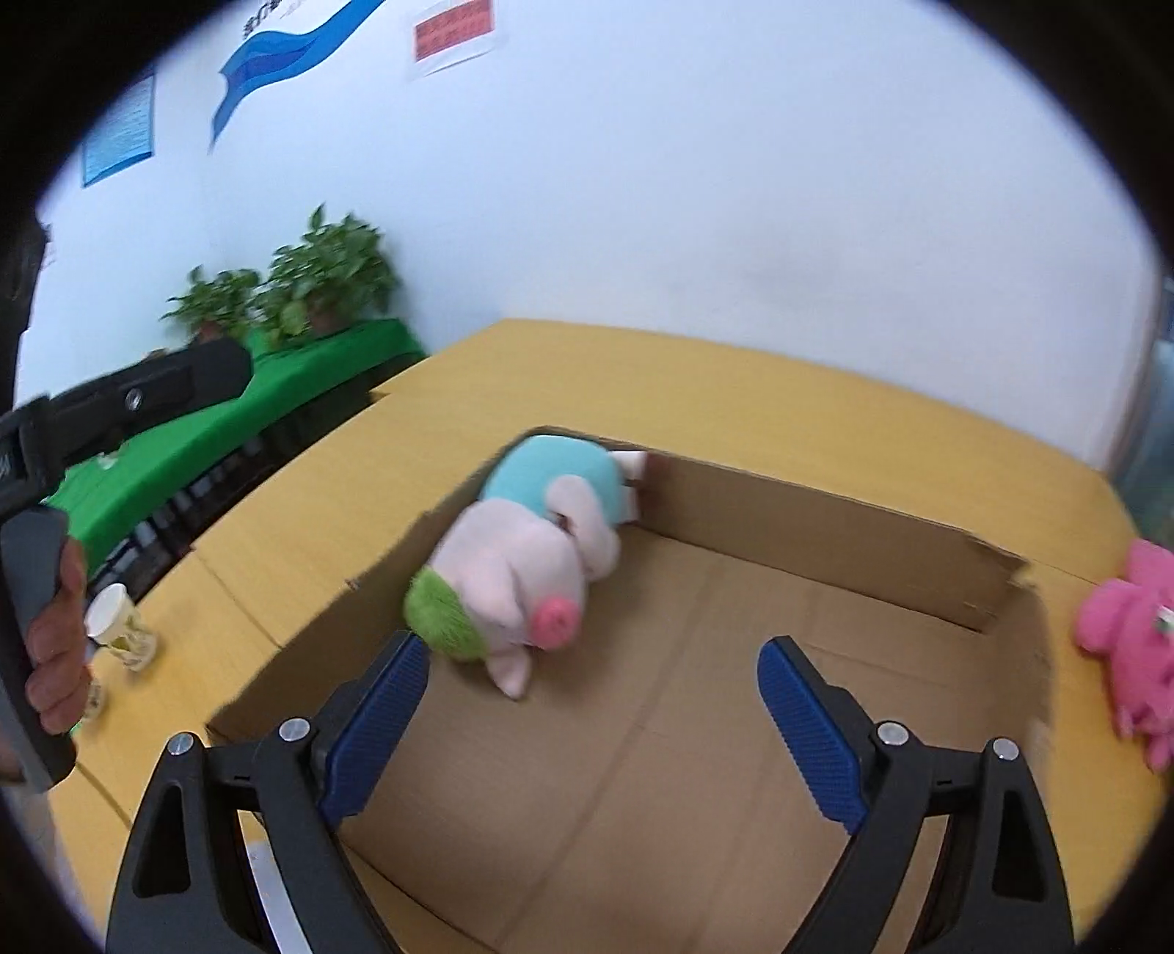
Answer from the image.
Grasp planning: width of the plush pig at (x=503, y=584) (centimetres)?
8.7 centimetres
How far back from the lens is the plush pig at (x=503, y=584) (centimetres)?
24.6 centimetres
need distance the plush pig at (x=503, y=584) to the cardboard box at (x=633, y=806)
In centimetres, please.
14.7 centimetres
